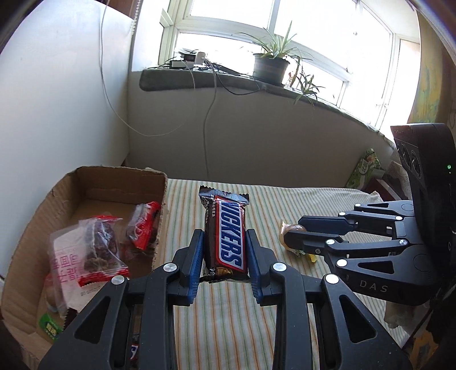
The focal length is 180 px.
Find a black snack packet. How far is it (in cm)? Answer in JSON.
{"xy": [225, 258], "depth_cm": 9.8}
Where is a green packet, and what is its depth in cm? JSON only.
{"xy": [369, 162], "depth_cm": 72.0}
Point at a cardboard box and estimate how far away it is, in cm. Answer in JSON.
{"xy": [87, 191], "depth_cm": 22.1}
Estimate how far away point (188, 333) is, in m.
0.124
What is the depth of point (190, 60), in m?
0.508
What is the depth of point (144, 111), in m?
0.519
